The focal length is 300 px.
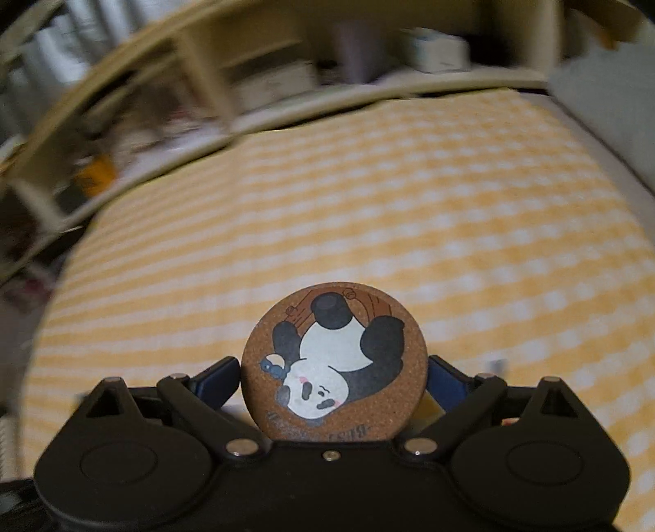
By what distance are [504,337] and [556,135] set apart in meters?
0.37

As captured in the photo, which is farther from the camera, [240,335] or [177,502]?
[240,335]

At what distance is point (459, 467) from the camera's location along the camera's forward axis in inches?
1.84

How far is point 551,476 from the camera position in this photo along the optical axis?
0.123ft

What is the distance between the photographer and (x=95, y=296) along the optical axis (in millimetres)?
394

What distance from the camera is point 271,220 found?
384 millimetres

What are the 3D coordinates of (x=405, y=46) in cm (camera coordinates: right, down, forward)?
(16.1, -53.1, 51.5)

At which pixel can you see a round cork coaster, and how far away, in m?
(334, 360), 0.122 m

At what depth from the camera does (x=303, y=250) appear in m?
0.34

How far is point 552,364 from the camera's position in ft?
0.67

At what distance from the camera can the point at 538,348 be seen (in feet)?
0.71

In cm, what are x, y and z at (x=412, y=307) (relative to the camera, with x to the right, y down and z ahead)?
(7.2, 2.1, 27.3)

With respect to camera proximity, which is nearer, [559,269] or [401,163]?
[559,269]

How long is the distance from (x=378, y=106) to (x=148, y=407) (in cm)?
54.4

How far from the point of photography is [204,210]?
1.422 ft

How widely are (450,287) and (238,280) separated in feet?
0.76

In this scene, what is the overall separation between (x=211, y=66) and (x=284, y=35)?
0.16 m

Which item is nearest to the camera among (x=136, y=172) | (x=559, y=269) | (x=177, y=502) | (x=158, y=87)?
(x=177, y=502)
